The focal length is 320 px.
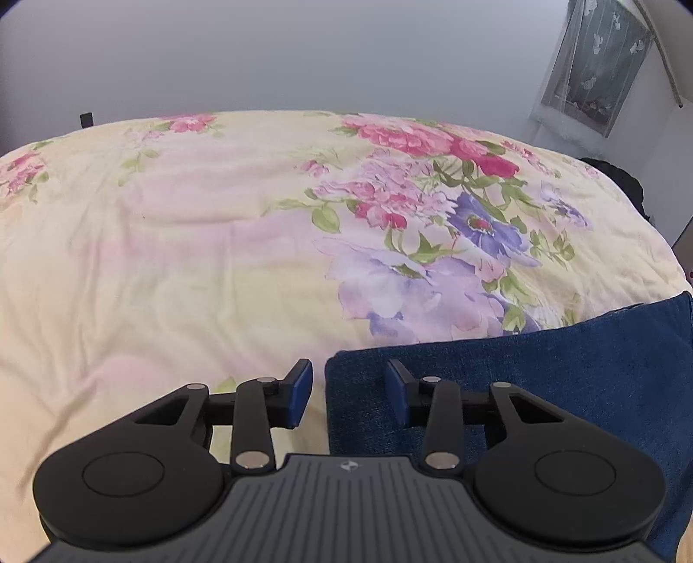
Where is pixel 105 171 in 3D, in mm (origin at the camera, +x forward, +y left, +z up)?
(291, 294, 143)

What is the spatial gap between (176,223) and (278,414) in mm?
225

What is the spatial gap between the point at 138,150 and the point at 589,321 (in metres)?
0.56

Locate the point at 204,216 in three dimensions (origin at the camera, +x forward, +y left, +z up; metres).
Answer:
(0.263, 0.127, 0.065)

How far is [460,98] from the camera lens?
1.42 metres

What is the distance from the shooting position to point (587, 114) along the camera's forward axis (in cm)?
149.7

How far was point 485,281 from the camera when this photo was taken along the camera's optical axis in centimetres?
27.0

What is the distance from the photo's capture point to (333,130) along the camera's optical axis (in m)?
0.41

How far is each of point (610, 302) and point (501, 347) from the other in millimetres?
206

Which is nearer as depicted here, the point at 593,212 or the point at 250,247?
the point at 250,247

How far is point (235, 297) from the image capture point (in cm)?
21.9

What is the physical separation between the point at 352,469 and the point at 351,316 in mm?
167

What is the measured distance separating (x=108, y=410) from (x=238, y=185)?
0.24 metres

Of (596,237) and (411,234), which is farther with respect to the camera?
(596,237)

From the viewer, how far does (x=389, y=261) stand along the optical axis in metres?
0.26

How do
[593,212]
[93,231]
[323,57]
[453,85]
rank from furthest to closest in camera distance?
[453,85] > [323,57] > [593,212] > [93,231]

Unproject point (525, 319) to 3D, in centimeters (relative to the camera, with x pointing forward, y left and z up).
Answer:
(25.2, -15.6, -2.7)

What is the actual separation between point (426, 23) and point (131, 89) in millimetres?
1451

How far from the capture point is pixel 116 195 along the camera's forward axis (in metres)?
0.26

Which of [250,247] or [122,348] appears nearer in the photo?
[122,348]

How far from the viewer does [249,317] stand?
21.1 cm

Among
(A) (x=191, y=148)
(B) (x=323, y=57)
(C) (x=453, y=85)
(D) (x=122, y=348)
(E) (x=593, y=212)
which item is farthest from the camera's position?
(C) (x=453, y=85)

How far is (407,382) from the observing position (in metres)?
0.11
